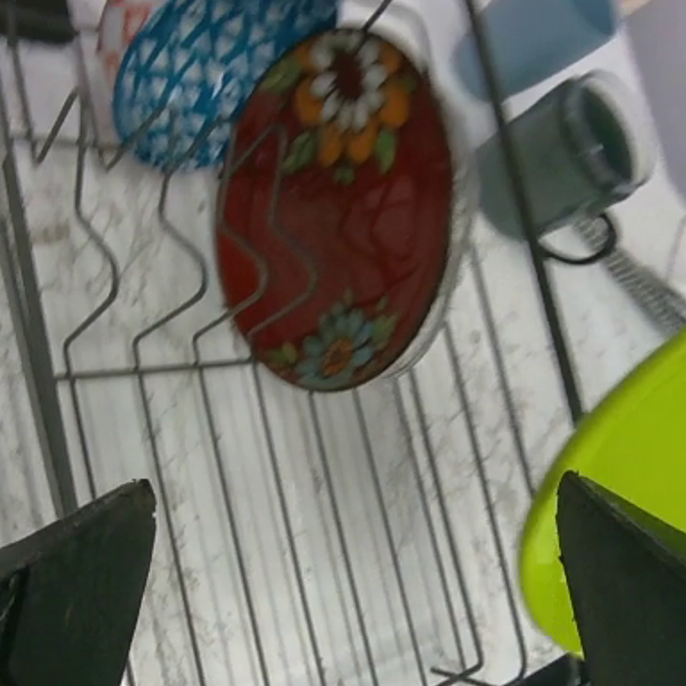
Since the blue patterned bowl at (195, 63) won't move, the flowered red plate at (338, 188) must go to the left in the image to meet it.
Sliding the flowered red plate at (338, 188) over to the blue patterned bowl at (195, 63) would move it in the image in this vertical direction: up.
